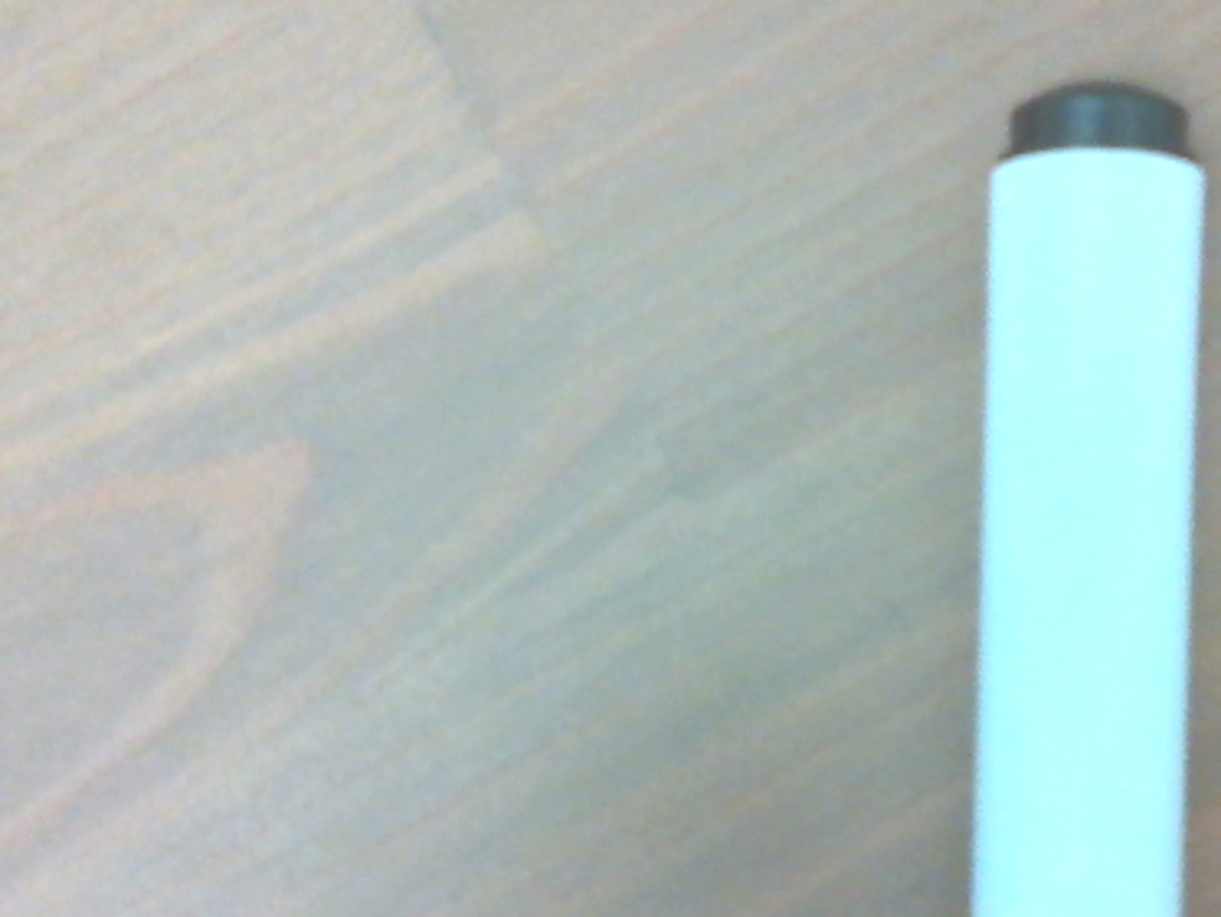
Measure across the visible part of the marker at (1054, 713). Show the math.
Actual size ≈ 1.4 cm
Edges: (975, 711), (1185, 718)
Size in pixels = sqrt((1185 - 975)^2 + (718 - 711)^2) = 210 px
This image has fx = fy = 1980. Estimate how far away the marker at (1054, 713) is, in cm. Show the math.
Distance = focal length * actual size / size in pixels = 1980 * 1.4 / 210 = 13.2 cm
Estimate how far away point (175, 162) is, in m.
0.16
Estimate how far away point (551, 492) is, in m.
0.15
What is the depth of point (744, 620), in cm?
15.3
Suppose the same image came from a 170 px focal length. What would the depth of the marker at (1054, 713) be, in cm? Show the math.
Distance = focal length * actual size / size in pixels = 170 * 1.4 / 210 = 1.1 cm
